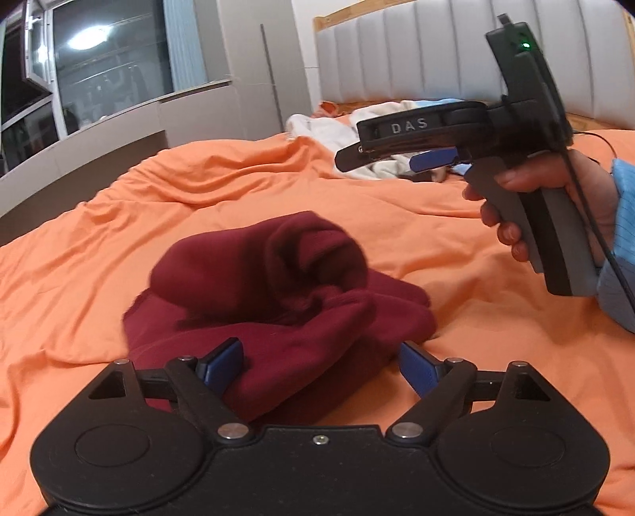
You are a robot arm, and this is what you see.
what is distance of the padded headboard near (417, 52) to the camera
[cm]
84.6
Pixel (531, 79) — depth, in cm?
10.7
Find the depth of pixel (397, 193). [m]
0.442
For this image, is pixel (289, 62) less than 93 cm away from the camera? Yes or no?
No.
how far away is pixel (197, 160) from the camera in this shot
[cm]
71.7
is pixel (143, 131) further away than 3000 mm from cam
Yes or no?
No.
